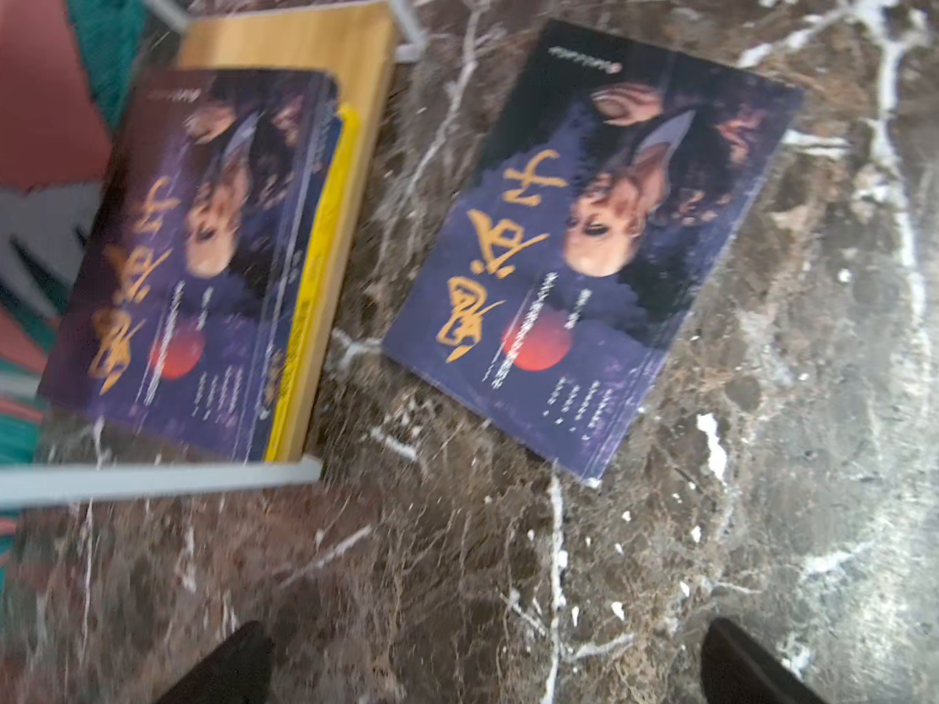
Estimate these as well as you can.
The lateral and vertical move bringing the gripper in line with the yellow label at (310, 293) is 0.105m to the left and 0.013m up.
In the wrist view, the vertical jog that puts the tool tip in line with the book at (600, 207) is 0.060m up.
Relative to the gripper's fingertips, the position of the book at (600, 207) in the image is higher.
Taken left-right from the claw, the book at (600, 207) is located 0.064m to the right.
